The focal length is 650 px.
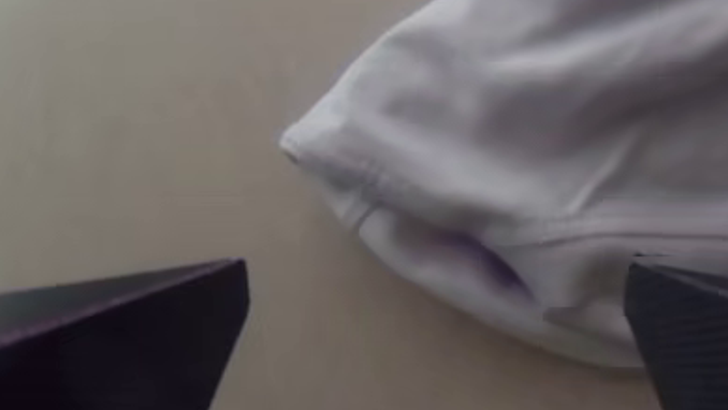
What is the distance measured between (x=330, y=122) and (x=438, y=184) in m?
0.04

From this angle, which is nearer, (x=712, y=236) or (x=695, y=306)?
(x=695, y=306)

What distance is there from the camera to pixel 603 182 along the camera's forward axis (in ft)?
0.54

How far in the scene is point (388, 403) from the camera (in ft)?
0.74

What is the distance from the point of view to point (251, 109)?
0.26 meters

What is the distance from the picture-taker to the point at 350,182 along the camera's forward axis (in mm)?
196

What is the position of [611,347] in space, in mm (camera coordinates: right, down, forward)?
(76, 47, 190)

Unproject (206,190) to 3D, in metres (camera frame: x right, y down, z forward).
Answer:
(-0.066, -0.005, 0.264)

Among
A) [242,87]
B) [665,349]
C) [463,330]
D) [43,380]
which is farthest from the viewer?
[242,87]

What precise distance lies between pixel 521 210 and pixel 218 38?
0.539 ft

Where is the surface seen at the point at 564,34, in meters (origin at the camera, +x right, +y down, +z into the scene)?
(0.054, -0.045, 0.163)

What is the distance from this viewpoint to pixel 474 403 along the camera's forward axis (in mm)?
213

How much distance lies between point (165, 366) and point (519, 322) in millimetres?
134

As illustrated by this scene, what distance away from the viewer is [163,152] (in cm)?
27.6

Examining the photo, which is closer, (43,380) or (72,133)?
(43,380)

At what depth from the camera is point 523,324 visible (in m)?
0.20

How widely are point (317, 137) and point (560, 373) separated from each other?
110mm

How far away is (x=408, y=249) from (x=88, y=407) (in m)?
0.14

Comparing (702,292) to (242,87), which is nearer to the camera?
(702,292)

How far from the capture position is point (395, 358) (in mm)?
226

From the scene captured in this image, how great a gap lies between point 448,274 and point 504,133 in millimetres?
48

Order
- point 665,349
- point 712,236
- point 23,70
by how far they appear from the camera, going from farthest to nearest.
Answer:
point 23,70 > point 712,236 > point 665,349

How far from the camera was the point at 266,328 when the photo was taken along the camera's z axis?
0.809ft
